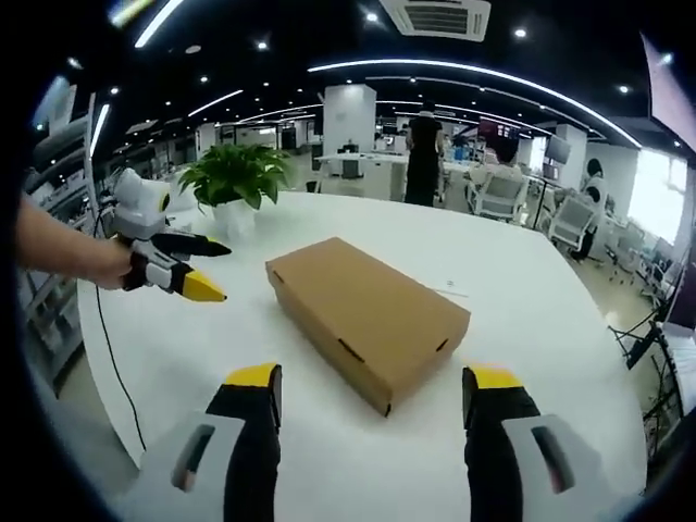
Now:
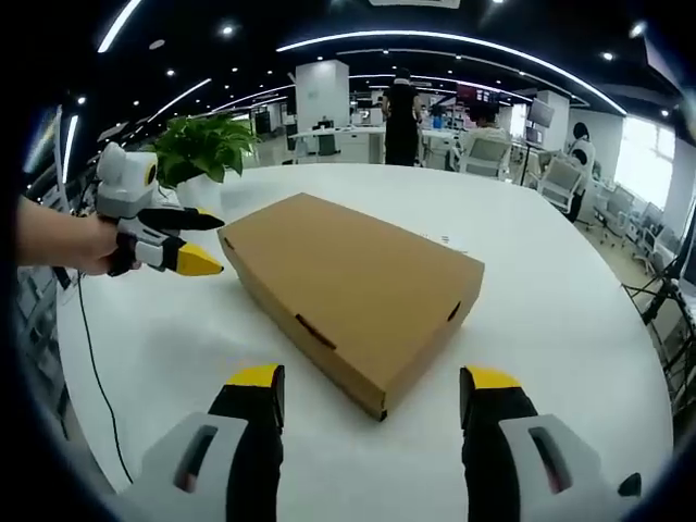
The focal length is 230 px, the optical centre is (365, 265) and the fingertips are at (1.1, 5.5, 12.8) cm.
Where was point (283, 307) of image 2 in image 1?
[319, 322]
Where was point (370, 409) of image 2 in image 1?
[377, 405]
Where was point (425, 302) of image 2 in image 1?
[421, 335]
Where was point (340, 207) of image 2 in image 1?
[364, 254]
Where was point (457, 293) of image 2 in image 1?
[446, 332]
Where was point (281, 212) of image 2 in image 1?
[318, 254]
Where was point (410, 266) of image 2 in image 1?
[415, 312]
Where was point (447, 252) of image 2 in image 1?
[441, 301]
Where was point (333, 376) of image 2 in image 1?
[346, 375]
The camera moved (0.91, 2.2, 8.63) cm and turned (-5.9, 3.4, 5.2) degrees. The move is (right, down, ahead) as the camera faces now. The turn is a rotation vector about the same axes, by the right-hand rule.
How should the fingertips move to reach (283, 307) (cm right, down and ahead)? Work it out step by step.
In image 1: (319, 322)
Lens distortion: too large to triangulate
Estimated depth ≈ 16.1 cm
Right of the camera ≈ -6.1 cm
Down from the camera ≈ 3.1 cm
Offset = (right, down, depth) - fingertips = (-6.1, 3.1, 16.1) - (1.1, 5.5, 12.8) = (-7.2, -2.4, 3.3) cm
Would closing now pinch that exact spot? no
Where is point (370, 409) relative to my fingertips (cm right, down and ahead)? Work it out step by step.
In image 1: (377, 405)
Lens distortion: too large to triangulate
Estimated depth ≈ 15.5 cm
Right of the camera ≈ 0.4 cm
Down from the camera ≈ 11.3 cm
Offset = (right, down, depth) - fingertips = (0.4, 11.3, 15.5) - (1.1, 5.5, 12.8) = (-0.7, 5.8, 2.7) cm
Would closing now pinch that exact spot? no
